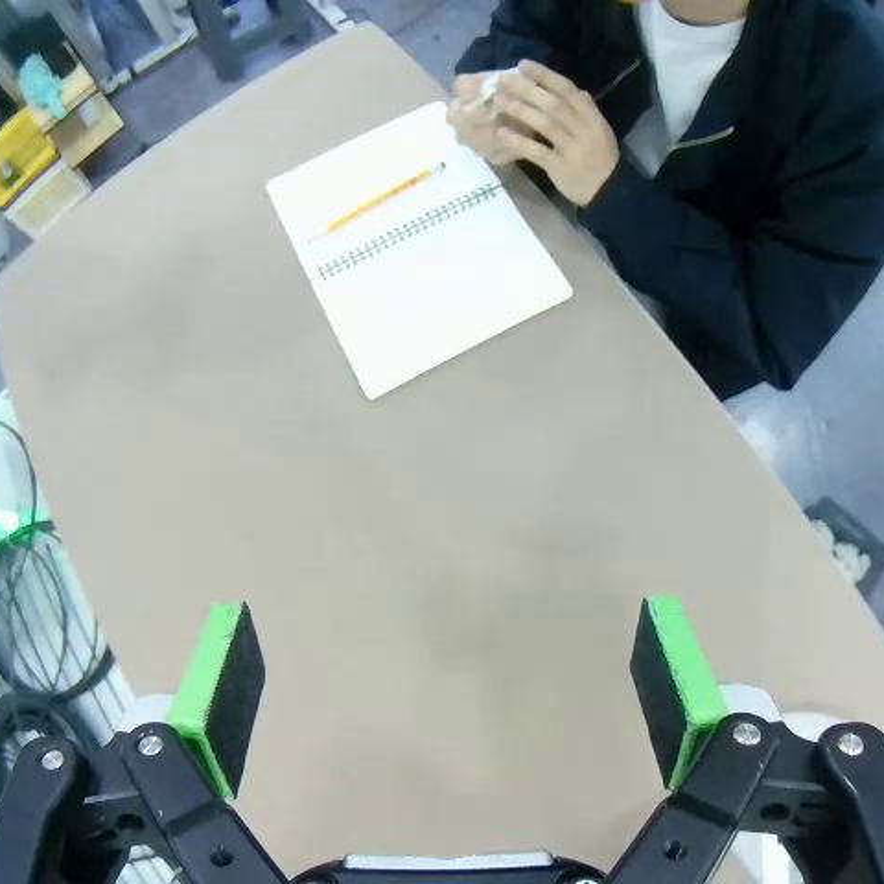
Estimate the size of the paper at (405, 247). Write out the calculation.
True size ≈ 20.9 cm
Endpoints: (316, 292), (507, 197)
Size in the image = √((507 - 316)² + (292 - 197)²) = 213 px
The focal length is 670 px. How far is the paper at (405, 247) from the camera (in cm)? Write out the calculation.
Distance from the camera = focal length · true size / size in the image = 670 · 20.9 / 213 = 65.7 cm
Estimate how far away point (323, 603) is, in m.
0.55
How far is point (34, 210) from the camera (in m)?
1.53
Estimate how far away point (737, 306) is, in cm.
58.0
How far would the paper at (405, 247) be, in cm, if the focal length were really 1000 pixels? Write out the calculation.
Distance from the camera = focal length · true size / size in the image = 1000 · 20.9 / 213 = 98.1 cm
